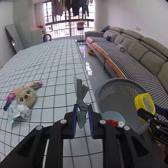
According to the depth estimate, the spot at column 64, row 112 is 20.3 cm from the camera.
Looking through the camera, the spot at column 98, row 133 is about 6.4 cm away.
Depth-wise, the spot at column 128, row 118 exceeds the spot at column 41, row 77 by 6.3 cm.
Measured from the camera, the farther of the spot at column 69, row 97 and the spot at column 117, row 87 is the spot at column 117, row 87.
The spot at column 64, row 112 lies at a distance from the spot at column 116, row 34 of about 243.1 cm.
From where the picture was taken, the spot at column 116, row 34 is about 181.1 cm away.
